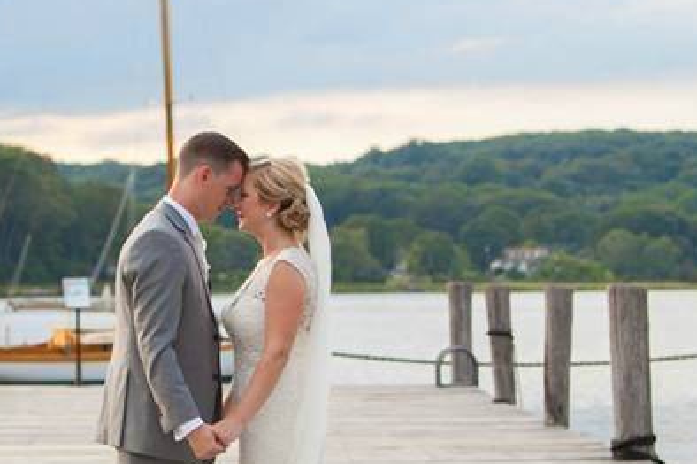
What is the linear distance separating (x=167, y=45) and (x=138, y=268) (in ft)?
94.4

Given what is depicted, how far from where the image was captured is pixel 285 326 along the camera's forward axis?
223 inches

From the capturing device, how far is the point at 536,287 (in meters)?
22.5

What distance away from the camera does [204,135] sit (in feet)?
18.4

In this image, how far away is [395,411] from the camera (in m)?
17.0

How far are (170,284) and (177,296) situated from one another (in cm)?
4

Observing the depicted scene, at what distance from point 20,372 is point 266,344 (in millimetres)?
24268

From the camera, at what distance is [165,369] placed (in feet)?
18.0

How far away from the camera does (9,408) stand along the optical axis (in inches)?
717

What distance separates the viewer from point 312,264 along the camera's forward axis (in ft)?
18.7

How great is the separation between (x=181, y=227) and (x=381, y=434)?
9497mm

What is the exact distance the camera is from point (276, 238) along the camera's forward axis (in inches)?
225

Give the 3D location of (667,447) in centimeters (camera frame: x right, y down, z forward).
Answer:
(523, 353, 3259)

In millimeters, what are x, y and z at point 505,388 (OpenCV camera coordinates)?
(1374, 1378, 17397)

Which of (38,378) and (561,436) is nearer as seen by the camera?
(561,436)

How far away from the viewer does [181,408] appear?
546cm

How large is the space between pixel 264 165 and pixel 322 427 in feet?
2.58

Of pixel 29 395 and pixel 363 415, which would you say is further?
pixel 29 395

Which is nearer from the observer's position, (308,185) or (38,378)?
(308,185)

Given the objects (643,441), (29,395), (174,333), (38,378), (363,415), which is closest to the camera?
(174,333)

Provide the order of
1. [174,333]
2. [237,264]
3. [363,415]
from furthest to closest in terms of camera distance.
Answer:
1. [237,264]
2. [363,415]
3. [174,333]

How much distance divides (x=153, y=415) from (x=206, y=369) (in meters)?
0.23

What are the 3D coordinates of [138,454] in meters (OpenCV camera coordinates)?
(-0.60, 0.64, 5.62)
